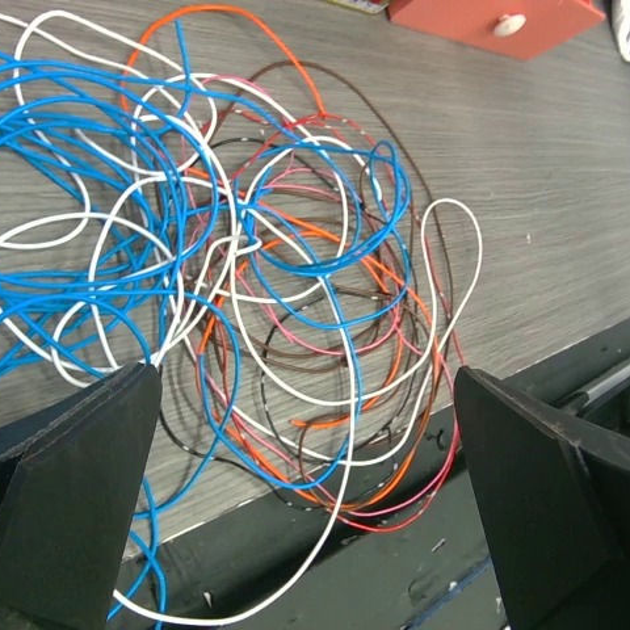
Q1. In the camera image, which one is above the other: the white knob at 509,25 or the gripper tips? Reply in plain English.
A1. In the camera image, the white knob at 509,25 is above the gripper tips.

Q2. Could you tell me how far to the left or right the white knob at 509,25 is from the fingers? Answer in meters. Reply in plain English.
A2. The lateral offset of the white knob at 509,25 from the gripper fingertips is 0.142 meters right.

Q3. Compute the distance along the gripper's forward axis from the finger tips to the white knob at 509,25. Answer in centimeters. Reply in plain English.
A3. The white knob at 509,25 lies ahead of the gripper tips, along the gripper axis, by 30.8 centimeters.

